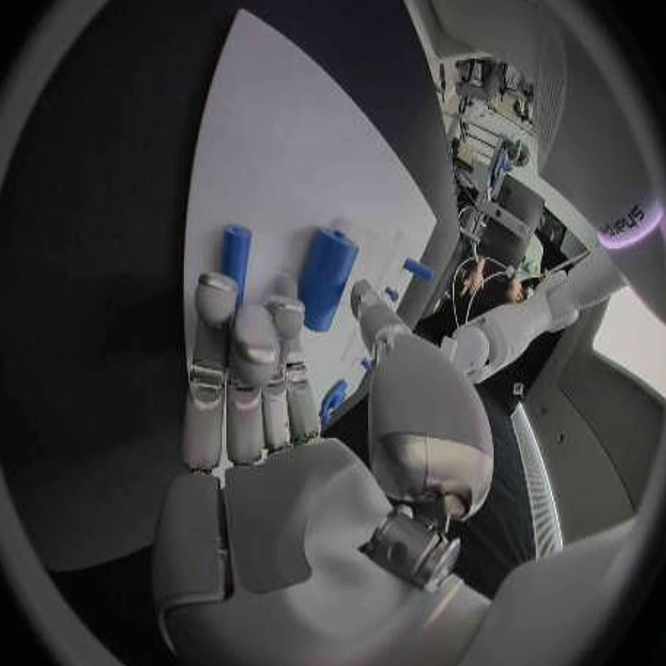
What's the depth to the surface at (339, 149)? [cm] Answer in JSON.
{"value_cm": 11.0}
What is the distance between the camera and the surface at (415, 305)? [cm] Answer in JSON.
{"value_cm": 53.9}
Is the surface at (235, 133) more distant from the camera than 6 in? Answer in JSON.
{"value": false}
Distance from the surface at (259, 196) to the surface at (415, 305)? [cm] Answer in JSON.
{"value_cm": 52.6}
